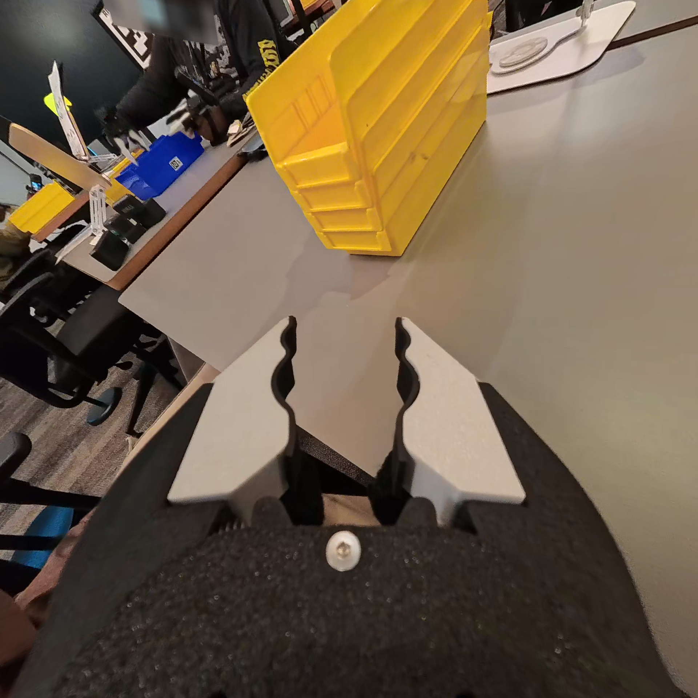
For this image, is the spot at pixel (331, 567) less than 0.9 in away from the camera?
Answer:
no
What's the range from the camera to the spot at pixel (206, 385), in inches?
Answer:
3.6
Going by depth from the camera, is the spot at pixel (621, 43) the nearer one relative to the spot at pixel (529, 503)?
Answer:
no
